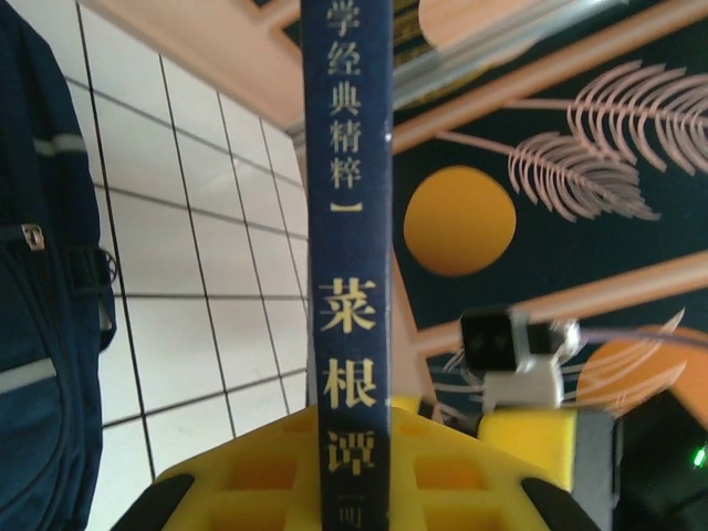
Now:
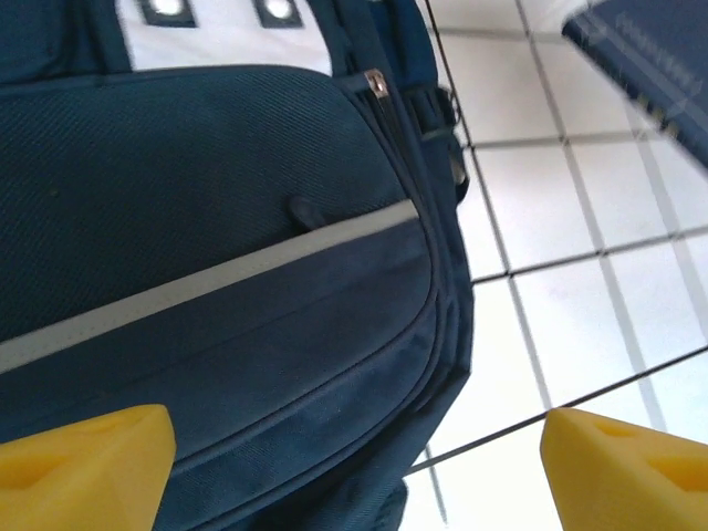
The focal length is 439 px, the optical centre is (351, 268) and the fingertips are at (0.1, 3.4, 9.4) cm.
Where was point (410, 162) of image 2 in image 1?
[57, 316]
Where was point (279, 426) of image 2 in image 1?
out of view
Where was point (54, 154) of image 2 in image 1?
out of view
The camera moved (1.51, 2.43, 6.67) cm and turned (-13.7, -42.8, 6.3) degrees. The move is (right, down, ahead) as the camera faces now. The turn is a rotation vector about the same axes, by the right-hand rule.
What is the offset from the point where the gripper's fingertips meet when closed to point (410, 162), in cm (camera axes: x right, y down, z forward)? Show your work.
Match in image 1: (57, 316)
Lens distortion: small
Corrected for the turn = (57, 316) rotated by (13.7, 42.8, -6.3) degrees = (421, 217)
Shift in y = 217 - 162 = 55 px
Pixels from centre = 217 - 268 = -51 px
Depth = (focal length · move down - pixels from centre · move ahead) / shift = (439 · 2.43 - (-51) · 6.67) / 55 = (1066.77 - (-340.17)) / 55 = 1406.94 / 55 = 25.6 cm
Right of the camera = (x - centre x) · depth / focal length = (410 - 351) · 25.6 / 439 = 3.4 cm
Down from the camera = (y - centre y) · depth / focal length = (162 - 268) · 25.6 / 439 = -6.2 cm
From the fingertips = (right, down, depth) - fingertips = (3.4, -6.2, 25.6) - (0.1, 3.4, 9.4) = (3.3, -9.6, 16.2) cm
Would the fingertips close on that exact spot? no
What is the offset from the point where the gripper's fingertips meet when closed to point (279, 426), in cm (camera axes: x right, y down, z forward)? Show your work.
Match in image 1: out of view, so can't triangulate
Estimated depth ≈ 18.2 cm
Right of the camera = (x - centre x) · depth / focal length = (279 - 351) · 18.2 / 439 = -3.0 cm
Down from the camera = (y - centre y) · depth / focal length = (426 - 268) · 18.2 / 439 = 6.6 cm
From the fingertips = (right, down, depth) - fingertips = (-3.0, 6.6, 18.2) - (0.1, 3.4, 9.4) = (-3.1, 3.2, 8.8) cm
Would the fingertips close on that exact spot? no
